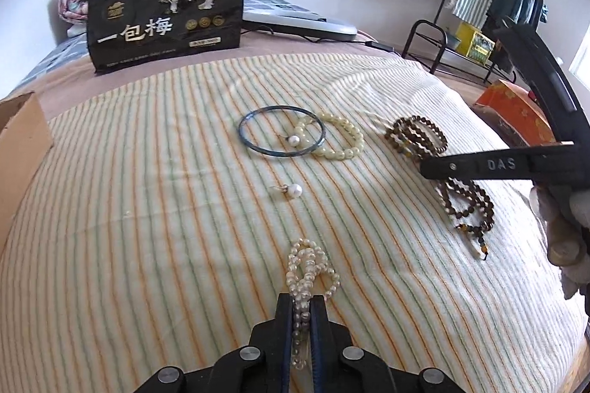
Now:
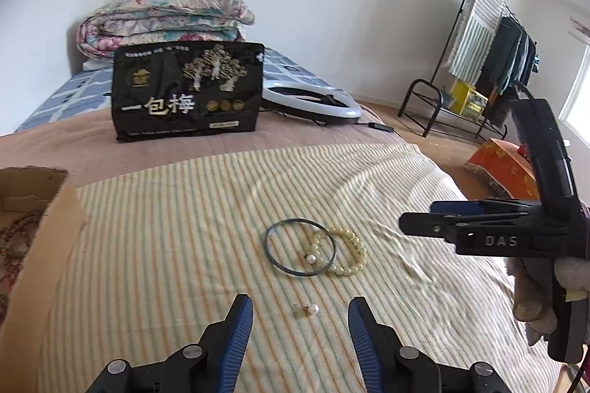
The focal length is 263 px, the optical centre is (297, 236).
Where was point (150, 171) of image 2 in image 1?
[123, 88]
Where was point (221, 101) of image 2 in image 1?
[199, 19]
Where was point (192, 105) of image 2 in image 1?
[169, 26]
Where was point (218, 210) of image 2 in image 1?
[189, 106]
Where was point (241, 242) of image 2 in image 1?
[211, 130]
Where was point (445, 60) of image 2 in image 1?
[448, 1]
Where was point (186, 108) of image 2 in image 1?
[163, 30]
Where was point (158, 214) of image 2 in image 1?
[125, 119]
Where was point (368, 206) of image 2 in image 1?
[365, 101]
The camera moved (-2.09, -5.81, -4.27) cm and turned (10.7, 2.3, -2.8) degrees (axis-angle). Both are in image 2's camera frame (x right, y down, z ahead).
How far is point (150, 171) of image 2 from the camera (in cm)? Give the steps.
Match in image 1: (123, 88)
Lens distortion: too large to triangulate
Depth by eye ≈ 27.9 cm
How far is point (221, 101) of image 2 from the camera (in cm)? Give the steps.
Match in image 1: (199, 19)
Lens distortion: too large to triangulate
Depth by eye ≈ 34.7 cm
